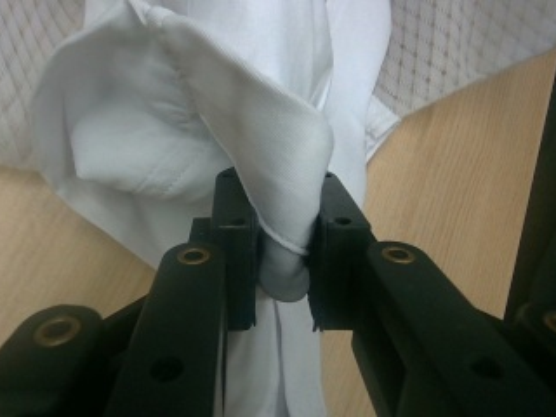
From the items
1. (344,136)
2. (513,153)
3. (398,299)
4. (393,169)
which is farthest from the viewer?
(513,153)

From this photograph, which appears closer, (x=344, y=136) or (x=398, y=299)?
(x=398, y=299)

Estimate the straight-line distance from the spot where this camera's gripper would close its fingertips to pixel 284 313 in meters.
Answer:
0.031

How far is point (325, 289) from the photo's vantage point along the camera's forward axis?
0.275ft

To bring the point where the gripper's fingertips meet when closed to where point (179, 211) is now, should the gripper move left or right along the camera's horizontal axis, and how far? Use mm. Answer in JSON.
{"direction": "left", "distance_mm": 31}

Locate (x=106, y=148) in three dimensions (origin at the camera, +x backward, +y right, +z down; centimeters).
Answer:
(-10.2, -4.8, -1.7)

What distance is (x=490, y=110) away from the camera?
0.197 meters

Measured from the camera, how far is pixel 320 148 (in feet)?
0.284

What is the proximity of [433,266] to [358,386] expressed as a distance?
86mm

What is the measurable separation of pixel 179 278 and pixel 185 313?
10 millimetres

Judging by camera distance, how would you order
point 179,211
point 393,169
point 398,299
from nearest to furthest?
point 398,299
point 179,211
point 393,169

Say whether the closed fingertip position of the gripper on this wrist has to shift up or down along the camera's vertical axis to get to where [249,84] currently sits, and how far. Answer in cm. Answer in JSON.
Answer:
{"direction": "up", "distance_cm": 2.9}

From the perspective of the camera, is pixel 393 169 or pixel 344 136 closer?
pixel 344 136

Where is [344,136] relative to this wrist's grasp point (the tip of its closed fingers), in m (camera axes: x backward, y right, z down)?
(-0.026, 0.023, -0.028)

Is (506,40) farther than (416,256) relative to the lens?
Yes

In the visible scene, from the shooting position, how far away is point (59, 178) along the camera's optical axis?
4.37 inches

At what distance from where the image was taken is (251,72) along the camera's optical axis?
0.082 m

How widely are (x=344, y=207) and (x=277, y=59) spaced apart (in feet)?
0.132

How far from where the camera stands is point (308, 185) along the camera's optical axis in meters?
0.085

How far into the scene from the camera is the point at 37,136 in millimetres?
100

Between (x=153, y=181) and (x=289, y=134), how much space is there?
0.044 m

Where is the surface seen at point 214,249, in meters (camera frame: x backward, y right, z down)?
(-0.077, -0.013, 0.008)

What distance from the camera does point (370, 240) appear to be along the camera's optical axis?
0.083 m

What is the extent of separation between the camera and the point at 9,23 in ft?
0.394

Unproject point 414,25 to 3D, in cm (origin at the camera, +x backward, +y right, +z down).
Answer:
(-15.4, 5.4, -7.3)

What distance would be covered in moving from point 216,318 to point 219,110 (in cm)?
4.9

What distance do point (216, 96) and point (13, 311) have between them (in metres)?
0.092
